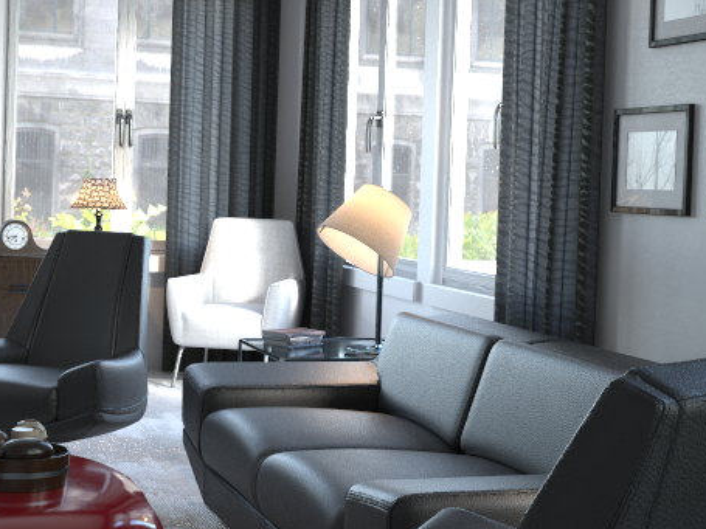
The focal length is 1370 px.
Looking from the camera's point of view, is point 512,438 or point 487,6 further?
point 487,6

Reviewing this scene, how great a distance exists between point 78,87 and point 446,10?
224 cm

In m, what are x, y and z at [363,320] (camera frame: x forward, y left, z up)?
(6.62, -0.05, -0.27)

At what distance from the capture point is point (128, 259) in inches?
193

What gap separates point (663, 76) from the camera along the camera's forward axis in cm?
415

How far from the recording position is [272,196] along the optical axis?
7353 mm

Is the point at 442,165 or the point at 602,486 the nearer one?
the point at 602,486

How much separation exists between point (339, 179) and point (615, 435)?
202 inches

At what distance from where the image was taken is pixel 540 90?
4.68m

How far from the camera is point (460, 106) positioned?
5718 millimetres

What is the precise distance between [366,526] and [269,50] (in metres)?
4.86

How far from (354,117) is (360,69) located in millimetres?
249

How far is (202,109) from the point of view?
23.5 feet

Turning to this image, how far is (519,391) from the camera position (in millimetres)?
3459

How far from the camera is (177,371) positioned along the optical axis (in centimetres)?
667

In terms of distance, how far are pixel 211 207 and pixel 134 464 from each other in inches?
102

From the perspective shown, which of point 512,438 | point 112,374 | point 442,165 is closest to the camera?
point 512,438

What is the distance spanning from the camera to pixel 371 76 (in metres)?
6.73

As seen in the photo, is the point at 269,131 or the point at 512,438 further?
the point at 269,131

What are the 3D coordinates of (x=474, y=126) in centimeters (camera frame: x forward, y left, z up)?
(558, -49, 56)

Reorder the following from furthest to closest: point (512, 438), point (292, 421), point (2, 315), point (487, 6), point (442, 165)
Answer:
point (2, 315) → point (442, 165) → point (487, 6) → point (292, 421) → point (512, 438)

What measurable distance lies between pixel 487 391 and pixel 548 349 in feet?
0.80

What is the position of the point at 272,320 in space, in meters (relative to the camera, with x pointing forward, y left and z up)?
(6.56, 0.39, -0.27)
